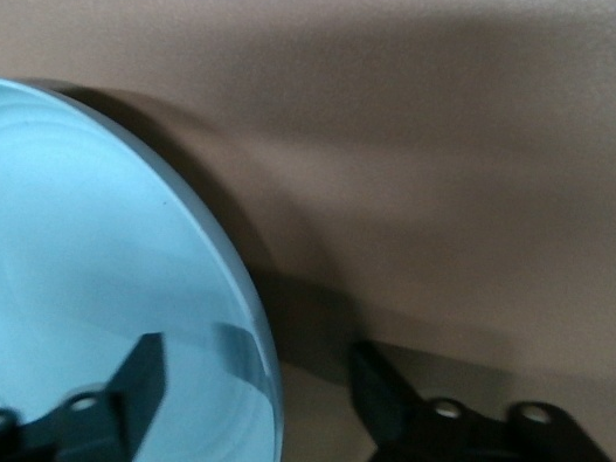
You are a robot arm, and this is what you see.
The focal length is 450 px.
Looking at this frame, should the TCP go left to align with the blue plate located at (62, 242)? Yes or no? yes
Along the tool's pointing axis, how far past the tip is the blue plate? about 3.1 centimetres
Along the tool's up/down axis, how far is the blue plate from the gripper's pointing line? up: 3.1 centimetres
